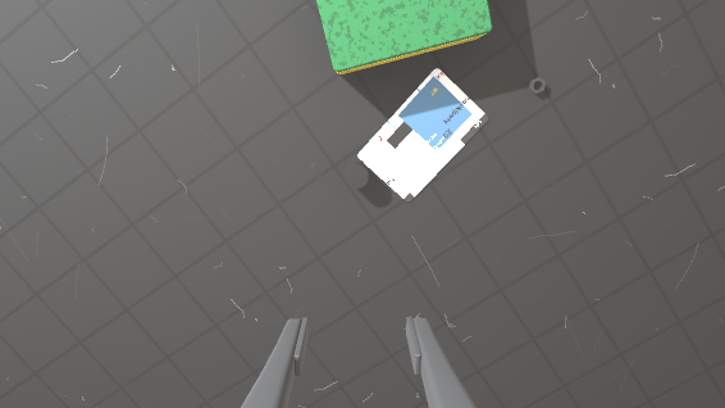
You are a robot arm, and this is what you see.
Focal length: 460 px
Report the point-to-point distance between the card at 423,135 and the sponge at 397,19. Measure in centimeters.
8.5
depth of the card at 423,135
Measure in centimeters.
34.5
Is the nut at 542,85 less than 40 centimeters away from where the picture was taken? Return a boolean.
true
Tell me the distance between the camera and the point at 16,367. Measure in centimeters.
38.9
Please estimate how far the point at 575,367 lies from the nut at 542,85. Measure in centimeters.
23.2
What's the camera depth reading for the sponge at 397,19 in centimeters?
29.4
